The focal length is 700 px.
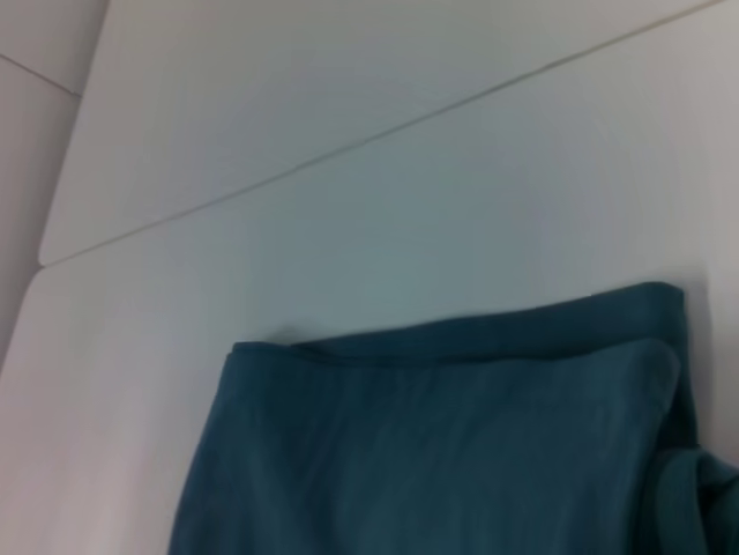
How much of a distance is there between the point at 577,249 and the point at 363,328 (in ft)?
0.396

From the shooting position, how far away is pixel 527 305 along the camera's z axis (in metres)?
0.299

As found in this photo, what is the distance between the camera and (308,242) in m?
0.420

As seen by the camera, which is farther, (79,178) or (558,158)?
(79,178)

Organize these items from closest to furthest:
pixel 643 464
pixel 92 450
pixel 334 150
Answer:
1. pixel 643 464
2. pixel 334 150
3. pixel 92 450

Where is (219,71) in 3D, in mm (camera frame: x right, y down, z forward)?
(-130, -174, 584)

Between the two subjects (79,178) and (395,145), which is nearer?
(395,145)

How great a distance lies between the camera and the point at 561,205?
0.306 meters

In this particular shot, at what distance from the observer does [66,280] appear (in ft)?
2.143

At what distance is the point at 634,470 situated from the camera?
200mm

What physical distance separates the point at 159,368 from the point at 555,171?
1.009 ft

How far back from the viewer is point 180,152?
583mm

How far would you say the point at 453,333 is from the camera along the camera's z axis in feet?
1.022

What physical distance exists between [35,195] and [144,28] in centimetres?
21.9

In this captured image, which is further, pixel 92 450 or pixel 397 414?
pixel 92 450

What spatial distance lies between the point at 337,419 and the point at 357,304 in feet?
0.231

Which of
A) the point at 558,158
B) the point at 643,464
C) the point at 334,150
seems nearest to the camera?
the point at 643,464

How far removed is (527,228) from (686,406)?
10.9 cm

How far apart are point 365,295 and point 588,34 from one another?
0.546 ft

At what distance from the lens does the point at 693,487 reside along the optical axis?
0.190 metres

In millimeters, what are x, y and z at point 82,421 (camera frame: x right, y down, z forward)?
(-223, 107, 536)

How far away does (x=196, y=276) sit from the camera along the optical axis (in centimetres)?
49.6

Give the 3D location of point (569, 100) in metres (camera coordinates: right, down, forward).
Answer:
(0.089, -0.083, 0.323)
